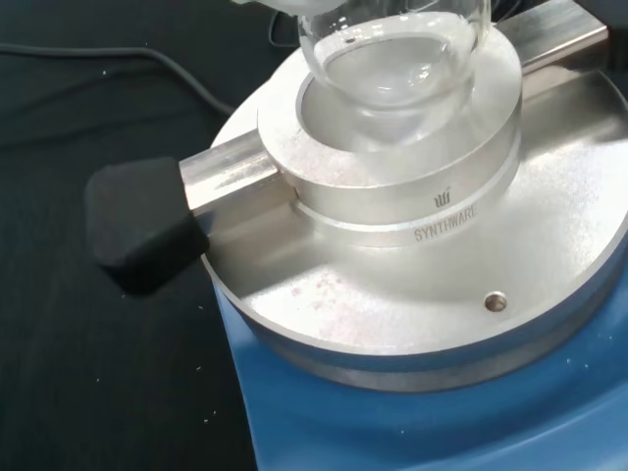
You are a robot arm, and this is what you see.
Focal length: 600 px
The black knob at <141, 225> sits 0.172 m from the camera.
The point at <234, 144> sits 0.186 m from the camera.
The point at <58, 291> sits 0.322 m from the camera.
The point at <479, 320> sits 0.155 m from the camera.
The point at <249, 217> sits 0.181 m from the camera.
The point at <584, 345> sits 0.177 m from the camera.
